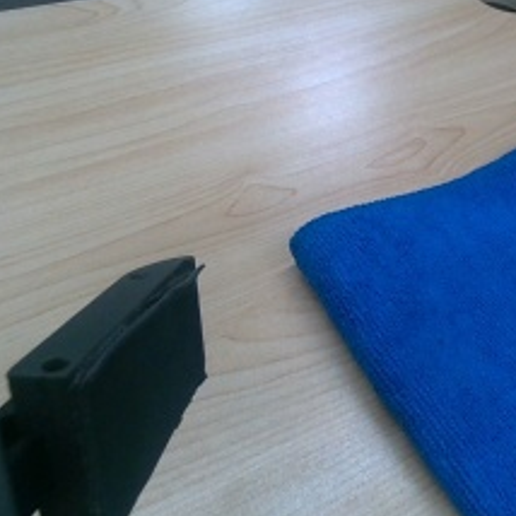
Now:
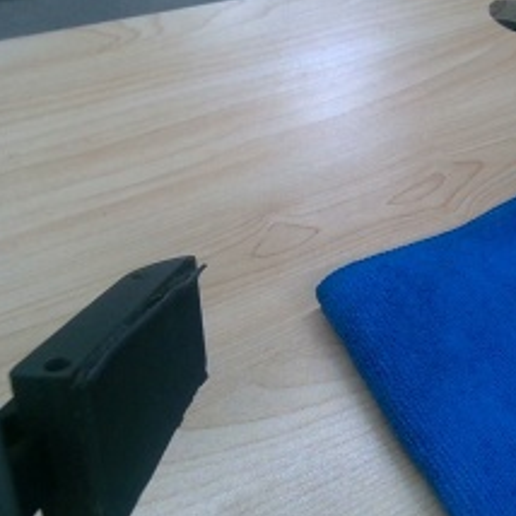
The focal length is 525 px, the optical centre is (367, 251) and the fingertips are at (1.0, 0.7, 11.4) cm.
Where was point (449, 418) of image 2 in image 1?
[426, 365]
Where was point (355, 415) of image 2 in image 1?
[331, 368]
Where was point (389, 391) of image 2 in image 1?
[363, 339]
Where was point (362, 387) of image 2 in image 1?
[337, 339]
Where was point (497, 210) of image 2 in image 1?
[479, 171]
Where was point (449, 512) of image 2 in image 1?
[426, 459]
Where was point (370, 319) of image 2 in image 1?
[344, 268]
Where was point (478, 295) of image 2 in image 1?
[458, 250]
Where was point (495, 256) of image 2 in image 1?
[476, 214]
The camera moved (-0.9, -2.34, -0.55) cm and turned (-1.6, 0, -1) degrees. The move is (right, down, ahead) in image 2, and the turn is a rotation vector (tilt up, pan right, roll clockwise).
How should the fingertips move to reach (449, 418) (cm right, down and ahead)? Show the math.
Match in image 1: (426, 365)
Lens distortion: small
Corrected for the turn = (426, 365) rotated by (1.6, 0, 1) degrees = (424, 351)
Parallax in y = 351 - 418 = -67 px
Pixels from centre = 351 - 251 = 100 px
Depth = (focal length * move down - pixels from centre * move ahead) / parallax = (525 * (-2.34) - 100 * (-0.55)) / (-67) = (-1228.5 - (-55)) / (-67) = -1173.5 / (-67) = 17.5 cm
Right of the camera = (x - centre x) * depth / focal length = (449 - 367) * 17.5 / 525 = 2.7 cm
Down from the camera = (y - centre y) * depth / focal length = (418 - 251) * 17.5 / 525 = 5.6 cm
From the fingertips = (right, down, depth) - fingertips = (2.7, 5.6, 17.5) - (1.0, 0.7, 11.4) = (1.7, 4.9, 6.1) cm
Would closing now pinch that exact spot? no
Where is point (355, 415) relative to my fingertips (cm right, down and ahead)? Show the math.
Match in image 1: (331, 368)
Lens distortion: small
Corrected for the turn = (331, 368) rotated by (1.6, 0, 1) degrees = (329, 352)
Parallax in y = 352 - 415 = -63 px
Pixels from centre = 352 - 251 = 101 px
Depth = (focal length * move down - pixels from centre * move ahead) / parallax = (525 * (-2.34) - 101 * (-0.55)) / (-63) = (-1228.5 - (-55.55)) / (-63) = -1172.95 / (-63) = 18.6 cm
Right of the camera = (x - centre x) * depth / focal length = (355 - 367) * 18.6 / 525 = -0.4 cm
Down from the camera = (y - centre y) * depth / focal length = (415 - 251) * 18.6 / 525 = 5.8 cm
From the fingertips = (right, down, depth) - fingertips = (-0.4, 5.8, 18.6) - (1.0, 0.7, 11.4) = (-1.4, 5.1, 7.2) cm
Would closing now pinch that exact spot? no
